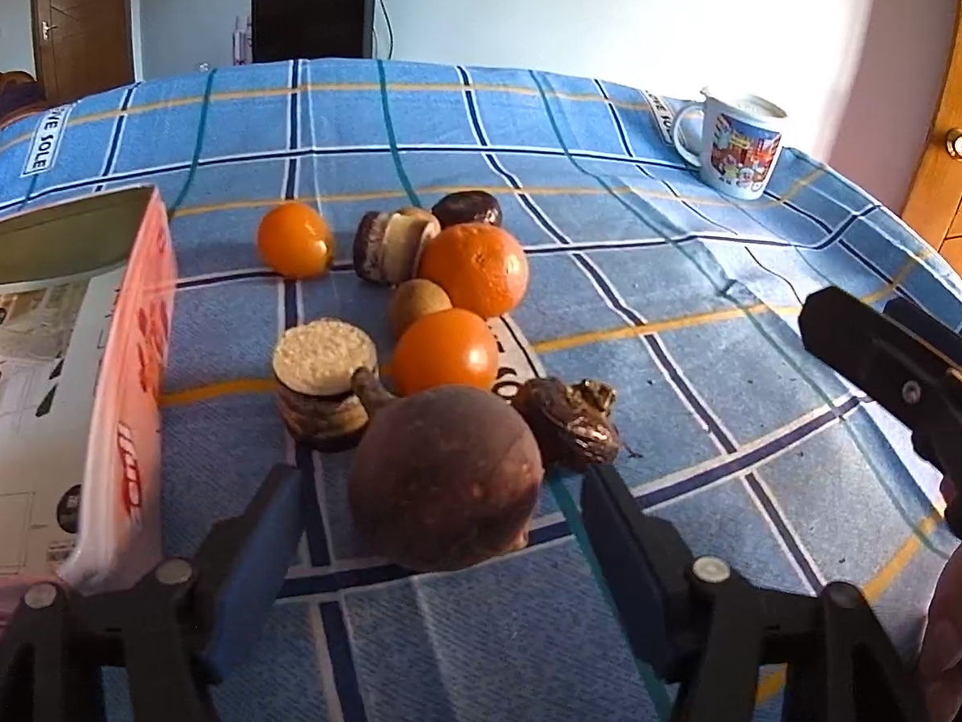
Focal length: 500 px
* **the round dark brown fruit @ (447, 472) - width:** 4.6 centimeters.
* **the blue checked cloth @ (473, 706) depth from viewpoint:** 9.7 centimeters.
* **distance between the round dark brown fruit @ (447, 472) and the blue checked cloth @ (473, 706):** 6.2 centimeters.
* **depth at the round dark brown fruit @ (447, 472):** 10.4 centimeters.
